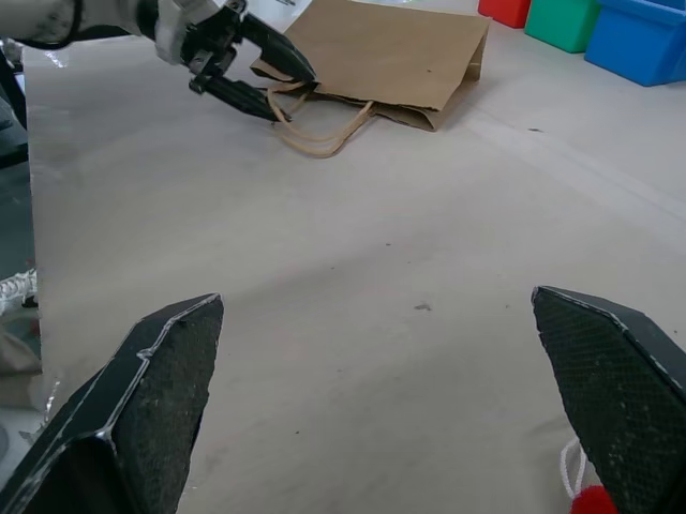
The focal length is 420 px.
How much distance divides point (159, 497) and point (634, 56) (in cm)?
53.0

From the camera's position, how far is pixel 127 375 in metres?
0.064

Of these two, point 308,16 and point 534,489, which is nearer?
point 534,489

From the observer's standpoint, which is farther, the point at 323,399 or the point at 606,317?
the point at 323,399

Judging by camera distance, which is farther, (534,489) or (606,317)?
(534,489)

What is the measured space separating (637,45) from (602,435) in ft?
1.582

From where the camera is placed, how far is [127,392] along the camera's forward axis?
0.061 m

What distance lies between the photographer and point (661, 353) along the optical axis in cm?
6.5

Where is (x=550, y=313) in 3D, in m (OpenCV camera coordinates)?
(0.048, 0.013, 0.095)

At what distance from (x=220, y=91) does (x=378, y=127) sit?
13.0cm

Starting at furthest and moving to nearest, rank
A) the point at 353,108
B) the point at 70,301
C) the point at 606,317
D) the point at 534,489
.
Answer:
the point at 353,108 → the point at 70,301 → the point at 534,489 → the point at 606,317

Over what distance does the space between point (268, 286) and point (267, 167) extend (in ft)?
0.375

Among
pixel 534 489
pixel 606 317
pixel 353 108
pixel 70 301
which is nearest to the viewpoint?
pixel 606 317

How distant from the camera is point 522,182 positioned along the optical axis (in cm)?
28.6

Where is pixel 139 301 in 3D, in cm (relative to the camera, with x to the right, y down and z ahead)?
(-10.2, 2.3, 21.7)

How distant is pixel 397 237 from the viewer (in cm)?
24.8

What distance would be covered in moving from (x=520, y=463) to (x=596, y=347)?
0.325ft

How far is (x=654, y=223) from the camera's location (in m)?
0.253

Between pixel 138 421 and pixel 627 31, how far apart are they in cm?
54.0

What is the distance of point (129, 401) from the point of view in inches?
2.38

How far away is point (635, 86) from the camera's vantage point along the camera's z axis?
0.410m

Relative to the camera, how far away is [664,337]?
69 mm

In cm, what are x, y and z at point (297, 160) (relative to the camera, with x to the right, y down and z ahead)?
(-3.0, -7.1, 30.9)
